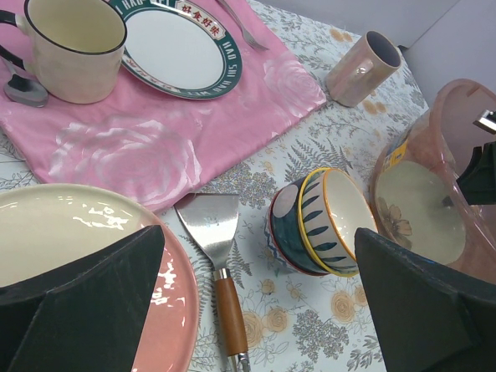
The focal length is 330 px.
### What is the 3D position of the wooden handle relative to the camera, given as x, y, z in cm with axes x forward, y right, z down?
(34.0, -3.3, 12.1)

